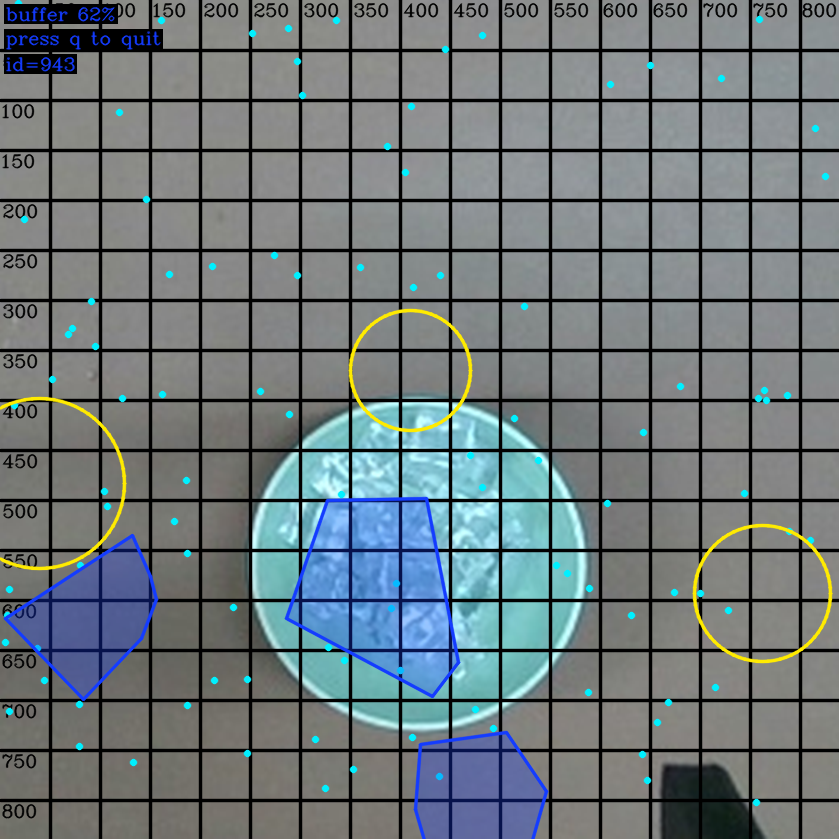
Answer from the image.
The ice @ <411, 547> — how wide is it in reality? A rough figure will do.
94 mm
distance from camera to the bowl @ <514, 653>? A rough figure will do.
513 mm
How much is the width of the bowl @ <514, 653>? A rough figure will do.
136 mm
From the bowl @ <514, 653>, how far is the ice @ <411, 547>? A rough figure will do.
61 mm
